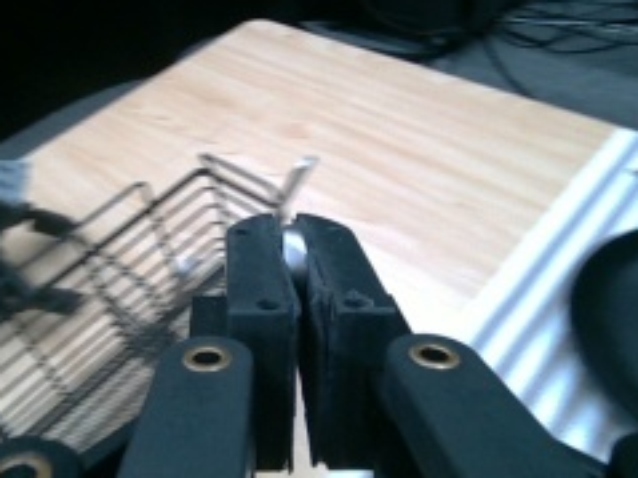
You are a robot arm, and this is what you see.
Pick the nearer of the surface at (x=356, y=129) and the surface at (x=102, y=407). -> Looks like the surface at (x=102, y=407).
Determine whether the surface at (x=14, y=97) is positioned at a distance of less than 2100 mm from the camera. Write 1 for yes and 0 for no. -> 1
Tell me how far into the scene the surface at (x=332, y=316) sits, measured from the camera. [millimetres] -> 79 mm.
What's the distance to the surface at (x=412, y=209) from the camera position, in millimetres? -> Maybe 533 mm.
Which would the camera see as farther away: the surface at (x=511, y=142) or the surface at (x=46, y=132)? -> The surface at (x=46, y=132) is more distant.
